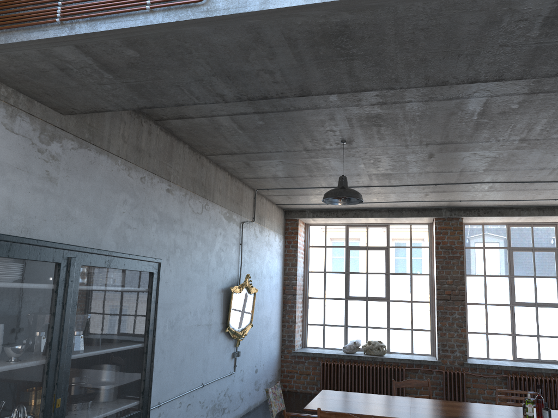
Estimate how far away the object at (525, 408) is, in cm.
486.9
